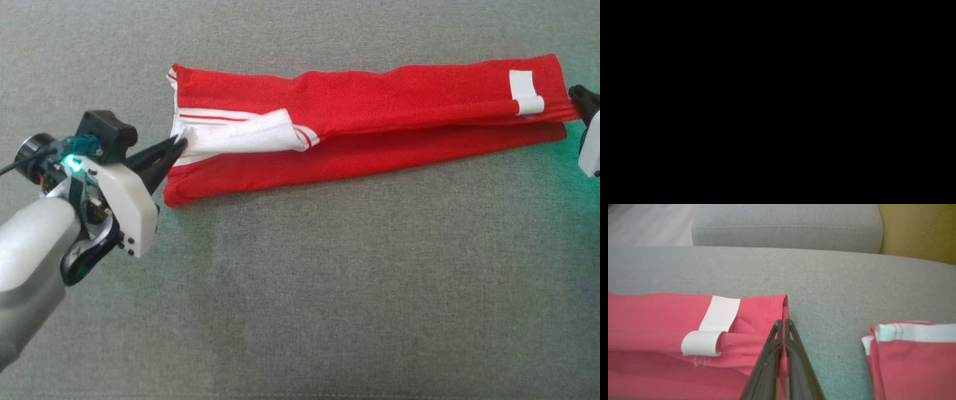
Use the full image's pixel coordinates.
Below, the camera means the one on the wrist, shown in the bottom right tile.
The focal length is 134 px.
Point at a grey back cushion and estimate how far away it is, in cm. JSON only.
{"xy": [784, 225], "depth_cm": 33.6}
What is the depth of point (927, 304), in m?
0.17
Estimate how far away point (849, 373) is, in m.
0.13
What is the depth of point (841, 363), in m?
0.14
